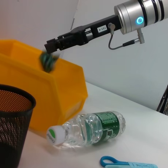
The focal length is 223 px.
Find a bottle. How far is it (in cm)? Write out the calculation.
Position in the image: (89, 129)
Endpoints: (81, 114), (90, 145)
Size in pixels = √((90 − 81)² + (145 − 114)²) = 32 px
Real size ≈ 6.1 cm
Depth = focal length × real size / size in pixels = 223 × 6.1 / 32 = 42.5 cm
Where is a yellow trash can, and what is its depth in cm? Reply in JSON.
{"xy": [66, 95], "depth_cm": 52.3}
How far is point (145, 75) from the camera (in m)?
0.80
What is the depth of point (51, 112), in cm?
40.4
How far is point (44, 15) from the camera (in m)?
0.63
